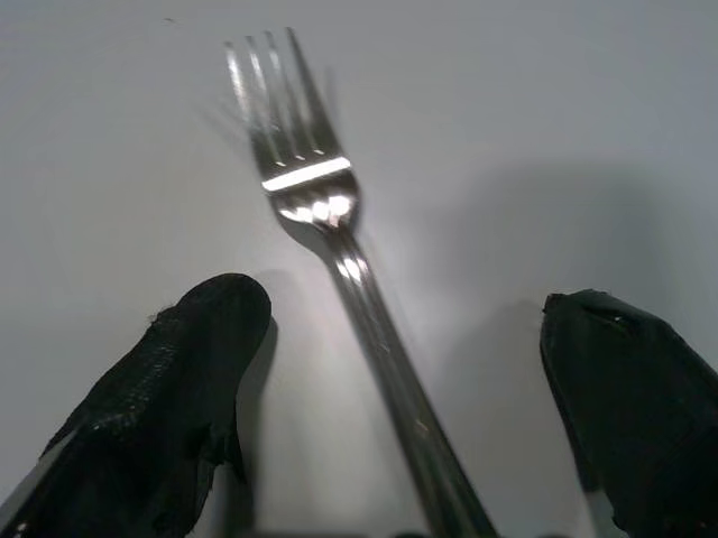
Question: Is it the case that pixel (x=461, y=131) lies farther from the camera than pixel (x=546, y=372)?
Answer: yes

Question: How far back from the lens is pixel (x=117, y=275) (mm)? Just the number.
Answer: 114

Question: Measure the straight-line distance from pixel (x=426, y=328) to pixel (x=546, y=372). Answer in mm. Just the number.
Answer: 28

